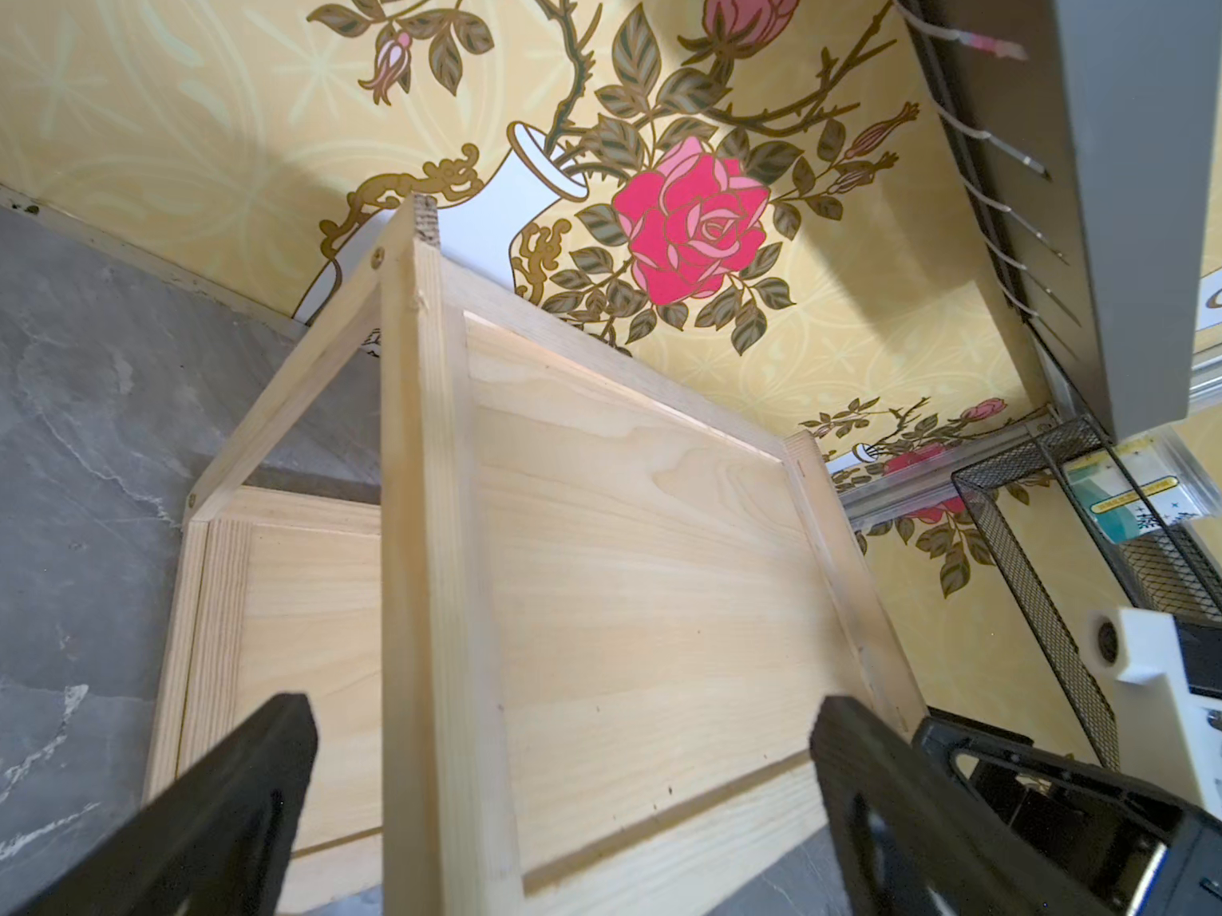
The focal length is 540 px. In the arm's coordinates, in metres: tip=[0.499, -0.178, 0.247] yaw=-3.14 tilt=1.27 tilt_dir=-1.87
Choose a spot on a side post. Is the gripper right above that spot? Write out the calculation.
Side post: pixel (433, 538)
Spot straight below the gripper: (455, 748)
Offset right in the picture ≈ -0.014 m
Offset up in the picture ≈ 0.039 m
Picture right, in the arm's axes = (cos(yaw), sin(yaw)) = (cos(-3.14), sin(-3.14)) = (-1.000, -0.002)
Picture up, in the arm's axes = (-sin(yaw), cos(yaw)) = (0.002, -1.000)
Move = offset right × picture right + offset up × picture up = -0.014 × (-1.000, -0.002) + 0.039 × (0.002, -1.000) = (0.014, -0.039) m
New position = tip + move = (0.499, -0.178) + (0.014, -0.039) = (0.513, -0.217) m
Length of the move = √(0.014² + (-0.039)²) = 0.041 m
Lined up (within 0.02 m)? 0.041 ≥ 0.02, so no
